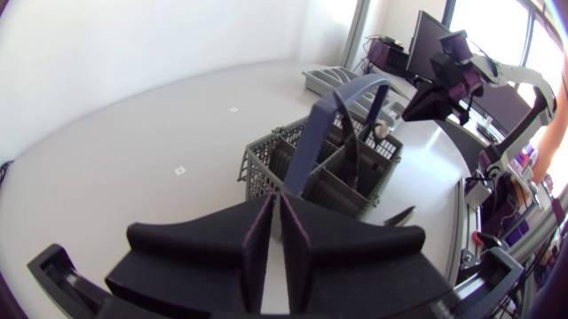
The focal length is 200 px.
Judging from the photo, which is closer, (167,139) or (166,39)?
(167,139)

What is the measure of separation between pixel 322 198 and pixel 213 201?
0.17 m

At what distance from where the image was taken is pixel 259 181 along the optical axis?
0.758ft

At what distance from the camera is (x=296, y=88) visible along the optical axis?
0.68m

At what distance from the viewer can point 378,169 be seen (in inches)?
11.15

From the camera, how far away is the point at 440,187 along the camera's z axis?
15.61 inches

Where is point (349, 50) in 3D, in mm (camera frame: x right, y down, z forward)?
(395, -508, 946)

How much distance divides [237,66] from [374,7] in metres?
1.60

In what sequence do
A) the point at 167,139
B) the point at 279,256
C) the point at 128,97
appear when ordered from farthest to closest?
the point at 128,97
the point at 167,139
the point at 279,256

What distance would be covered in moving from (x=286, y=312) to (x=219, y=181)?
0.760ft

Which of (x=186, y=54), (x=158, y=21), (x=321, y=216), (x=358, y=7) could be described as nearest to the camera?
(x=321, y=216)

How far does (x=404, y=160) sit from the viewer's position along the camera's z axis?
17.98 inches

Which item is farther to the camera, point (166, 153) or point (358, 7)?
point (358, 7)

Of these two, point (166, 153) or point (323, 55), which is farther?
point (323, 55)

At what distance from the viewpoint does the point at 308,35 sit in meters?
0.99

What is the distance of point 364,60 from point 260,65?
40.43 inches

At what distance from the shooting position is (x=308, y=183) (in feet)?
0.76

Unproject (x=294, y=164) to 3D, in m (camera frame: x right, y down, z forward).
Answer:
(0.016, 0.017, 0.174)

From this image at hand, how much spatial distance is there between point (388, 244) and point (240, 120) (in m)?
0.46

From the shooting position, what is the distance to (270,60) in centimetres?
89.9

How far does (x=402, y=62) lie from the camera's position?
47.12 inches

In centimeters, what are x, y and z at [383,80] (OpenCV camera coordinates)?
(13.4, -8.0, 21.6)

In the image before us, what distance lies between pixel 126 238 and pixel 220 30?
688mm
